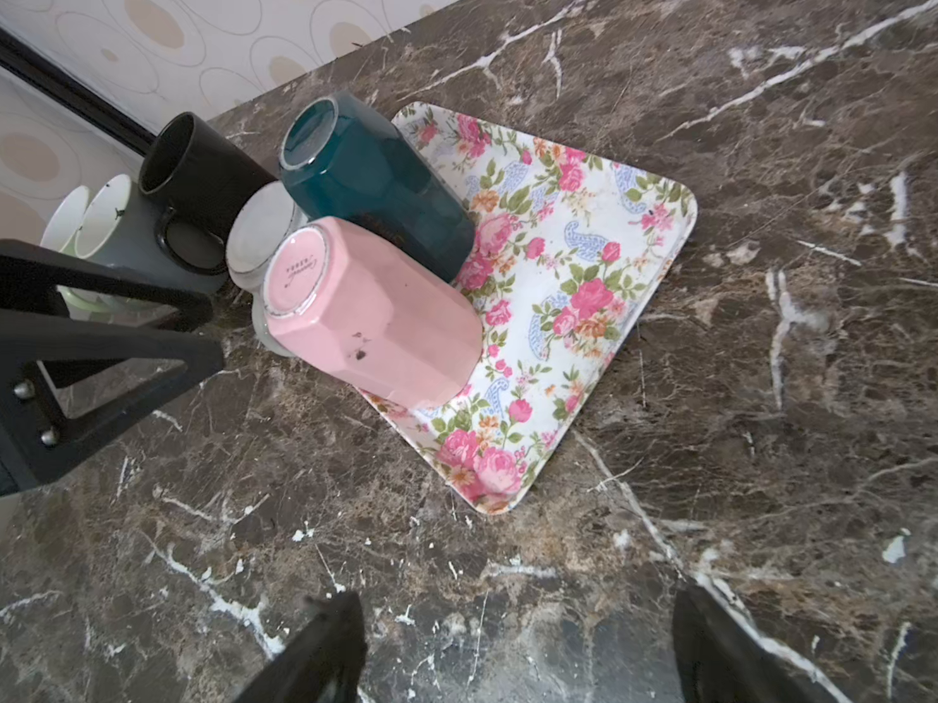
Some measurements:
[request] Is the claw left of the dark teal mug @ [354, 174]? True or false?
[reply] false
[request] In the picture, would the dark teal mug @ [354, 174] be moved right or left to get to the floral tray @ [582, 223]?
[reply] right
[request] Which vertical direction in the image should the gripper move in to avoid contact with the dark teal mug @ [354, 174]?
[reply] down
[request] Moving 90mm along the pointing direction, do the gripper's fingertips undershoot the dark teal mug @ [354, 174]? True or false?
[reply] true
